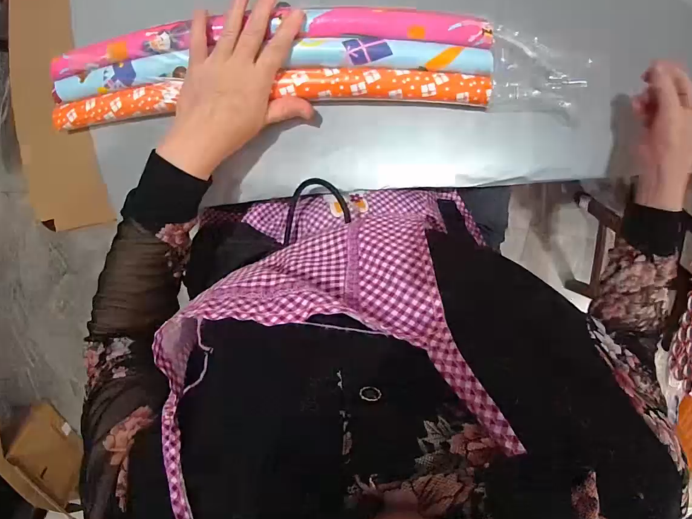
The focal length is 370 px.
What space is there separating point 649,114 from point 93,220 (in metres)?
0.610

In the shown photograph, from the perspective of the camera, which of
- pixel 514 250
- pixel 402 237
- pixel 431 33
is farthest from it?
pixel 514 250

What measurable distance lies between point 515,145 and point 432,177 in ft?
0.336

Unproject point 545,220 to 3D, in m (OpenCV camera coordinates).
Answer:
(0.544, -0.106, 0.910)

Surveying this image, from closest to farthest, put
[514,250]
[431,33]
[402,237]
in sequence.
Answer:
[402,237], [431,33], [514,250]

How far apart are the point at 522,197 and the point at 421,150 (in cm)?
64.9

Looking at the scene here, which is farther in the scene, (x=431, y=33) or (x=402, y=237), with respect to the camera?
(x=431, y=33)

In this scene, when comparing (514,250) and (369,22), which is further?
(514,250)

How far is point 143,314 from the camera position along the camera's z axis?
0.955ft

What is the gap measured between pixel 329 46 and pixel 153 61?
0.171m

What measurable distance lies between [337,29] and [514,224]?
0.790 meters

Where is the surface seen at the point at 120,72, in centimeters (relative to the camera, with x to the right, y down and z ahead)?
(-22.6, -18.3, 28.7)

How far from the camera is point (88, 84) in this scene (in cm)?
28.6

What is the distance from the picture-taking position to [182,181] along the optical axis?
0.305 metres

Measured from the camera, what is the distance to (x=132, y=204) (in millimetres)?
298

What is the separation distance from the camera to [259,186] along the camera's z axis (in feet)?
1.213

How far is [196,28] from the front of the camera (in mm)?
264

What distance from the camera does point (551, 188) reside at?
2.877 feet

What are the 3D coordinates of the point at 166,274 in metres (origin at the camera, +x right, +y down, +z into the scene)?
(-0.158, 0.014, 0.302)

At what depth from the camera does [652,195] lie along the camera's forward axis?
25.9 cm

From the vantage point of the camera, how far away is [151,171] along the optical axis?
0.294m

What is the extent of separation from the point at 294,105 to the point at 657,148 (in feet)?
1.109

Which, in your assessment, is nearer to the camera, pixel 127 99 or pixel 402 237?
pixel 402 237
